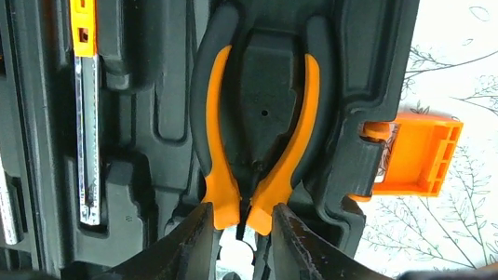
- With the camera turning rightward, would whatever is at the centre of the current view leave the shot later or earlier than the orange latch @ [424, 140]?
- earlier
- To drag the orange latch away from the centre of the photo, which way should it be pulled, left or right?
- right
